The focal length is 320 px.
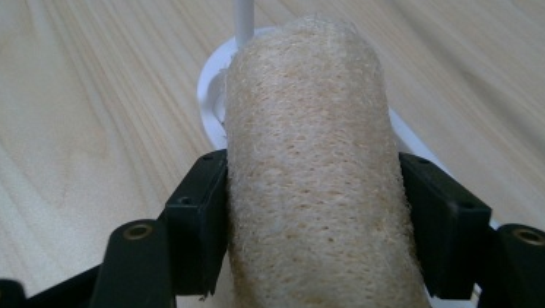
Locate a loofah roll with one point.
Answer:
(310, 165)

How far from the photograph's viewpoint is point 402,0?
174 mm

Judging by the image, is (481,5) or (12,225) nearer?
(12,225)

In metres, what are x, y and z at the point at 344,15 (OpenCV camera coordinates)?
(0.038, -0.074, 0.167)

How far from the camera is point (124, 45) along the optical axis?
0.497ft

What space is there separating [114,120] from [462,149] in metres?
0.153

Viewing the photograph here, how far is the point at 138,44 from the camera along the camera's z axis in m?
0.152

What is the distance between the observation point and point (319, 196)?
0.195ft

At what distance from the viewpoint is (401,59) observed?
158mm

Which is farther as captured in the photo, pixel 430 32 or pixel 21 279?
pixel 430 32

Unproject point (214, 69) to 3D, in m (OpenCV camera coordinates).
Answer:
(-0.024, -0.035, 0.131)

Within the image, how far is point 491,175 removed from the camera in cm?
13.5

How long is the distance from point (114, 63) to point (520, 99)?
196 millimetres

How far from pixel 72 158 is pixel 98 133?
1.4cm

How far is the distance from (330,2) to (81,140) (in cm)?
14.1

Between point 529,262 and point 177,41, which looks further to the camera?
point 177,41

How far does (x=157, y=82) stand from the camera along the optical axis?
14.4 centimetres

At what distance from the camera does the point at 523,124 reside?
0.479ft
